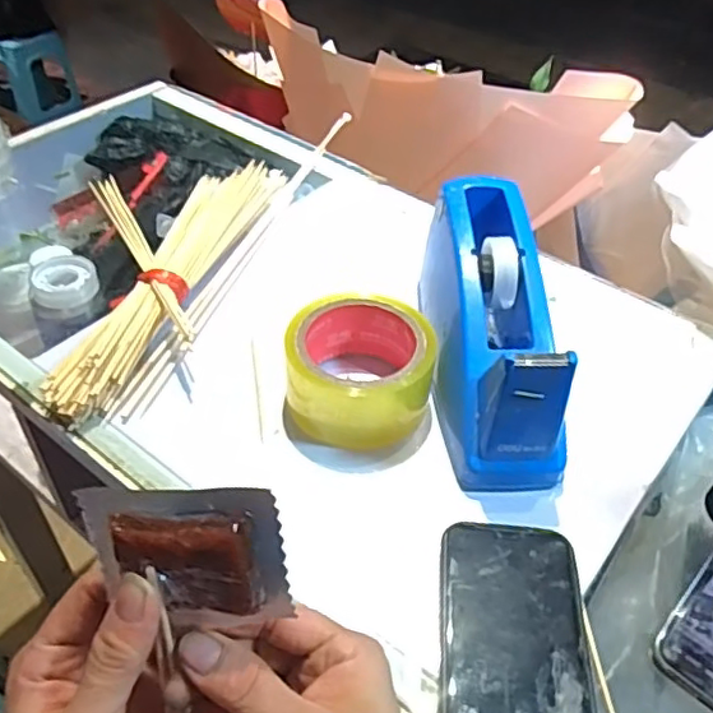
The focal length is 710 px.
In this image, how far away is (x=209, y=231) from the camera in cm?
61.0

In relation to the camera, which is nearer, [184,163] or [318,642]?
[318,642]

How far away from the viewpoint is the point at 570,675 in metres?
0.361

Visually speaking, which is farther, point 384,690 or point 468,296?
point 468,296

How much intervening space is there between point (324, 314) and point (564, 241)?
33.32 inches

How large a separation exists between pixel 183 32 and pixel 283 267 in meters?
1.085

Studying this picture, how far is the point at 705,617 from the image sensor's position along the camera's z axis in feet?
1.254

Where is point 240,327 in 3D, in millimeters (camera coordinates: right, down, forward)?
(-91, -23, 558)

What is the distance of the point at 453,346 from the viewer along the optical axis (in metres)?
0.477

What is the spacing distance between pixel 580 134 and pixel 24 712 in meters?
0.899

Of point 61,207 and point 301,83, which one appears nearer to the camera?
point 61,207

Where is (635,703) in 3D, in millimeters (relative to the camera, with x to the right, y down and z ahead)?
(165, 205, 417)

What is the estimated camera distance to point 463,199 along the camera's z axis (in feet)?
1.695

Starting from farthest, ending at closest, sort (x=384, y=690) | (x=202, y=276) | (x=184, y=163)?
(x=184, y=163) → (x=202, y=276) → (x=384, y=690)

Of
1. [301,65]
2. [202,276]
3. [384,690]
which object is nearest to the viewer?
[384,690]

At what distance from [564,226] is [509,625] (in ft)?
3.142

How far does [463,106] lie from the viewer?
86.4 cm

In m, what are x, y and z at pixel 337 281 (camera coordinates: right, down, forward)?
(-0.017, -0.066, 0.621)

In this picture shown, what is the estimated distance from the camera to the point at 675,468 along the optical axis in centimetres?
51.1

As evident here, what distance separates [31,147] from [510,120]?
549 millimetres

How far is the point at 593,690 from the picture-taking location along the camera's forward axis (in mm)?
358

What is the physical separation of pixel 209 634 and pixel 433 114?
754 millimetres

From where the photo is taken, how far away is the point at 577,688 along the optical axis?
356 millimetres
